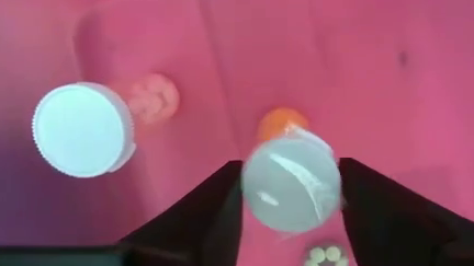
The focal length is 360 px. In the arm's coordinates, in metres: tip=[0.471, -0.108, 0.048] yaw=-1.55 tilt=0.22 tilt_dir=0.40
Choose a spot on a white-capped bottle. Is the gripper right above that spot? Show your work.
White-capped bottle: pixel (290, 180)
Going straight down, the gripper lands at: (288, 175)
Gap right in the image ≈ 0.001 m
Gap up in the image ≈ 0.005 m
Image right, in the arm's axes = (cos(yaw), sin(yaw)) = (cos(-1.55), sin(-1.55)) = (0.021, -1.000)
Image up, in the arm's axes = (-sin(yaw), cos(yaw)) = (1.000, 0.021)
Move = gap right × image right + gap up × image up = 0.001 × (0.021, -1.000) + 0.005 × (1.000, 0.021) = (0.005, -0.001) m
New position = tip + move = (0.471, -0.108) + (0.005, -0.001) = (0.476, -0.109) m
Distance to move = √(0.005² + (-0.001)²) = 0.005 m
Lined up (within 0.02 m)? 0.005 < 0.02, so yes
